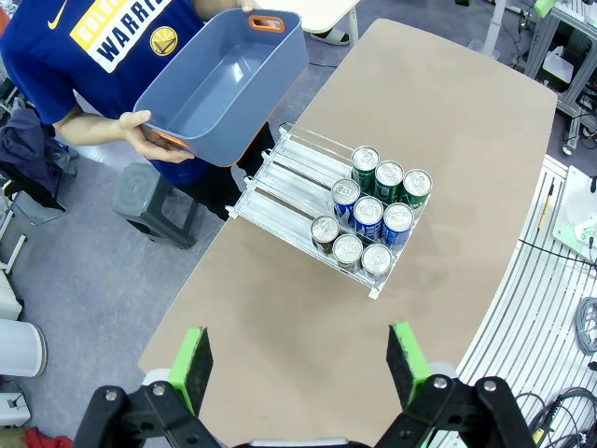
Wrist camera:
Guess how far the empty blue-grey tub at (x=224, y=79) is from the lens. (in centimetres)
58.7
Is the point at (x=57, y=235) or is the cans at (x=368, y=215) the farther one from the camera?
point at (x=57, y=235)
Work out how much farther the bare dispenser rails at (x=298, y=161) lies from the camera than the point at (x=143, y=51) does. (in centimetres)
25.1
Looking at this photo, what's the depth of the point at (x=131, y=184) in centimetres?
146.0
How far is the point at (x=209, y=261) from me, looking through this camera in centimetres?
74.6
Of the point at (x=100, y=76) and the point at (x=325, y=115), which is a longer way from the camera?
point at (x=325, y=115)
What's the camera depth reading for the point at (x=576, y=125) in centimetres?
136.9
